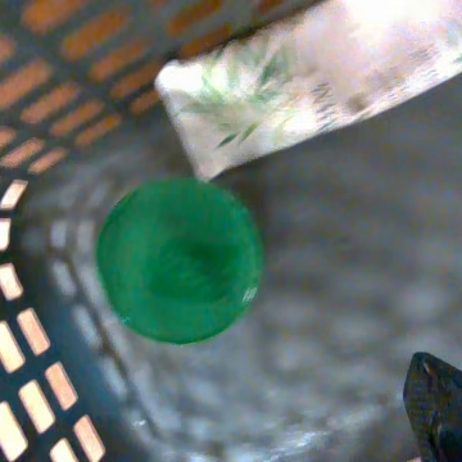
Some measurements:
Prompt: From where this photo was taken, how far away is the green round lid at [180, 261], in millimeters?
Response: approx. 161 millimeters

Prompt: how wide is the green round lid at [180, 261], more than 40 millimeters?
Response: yes

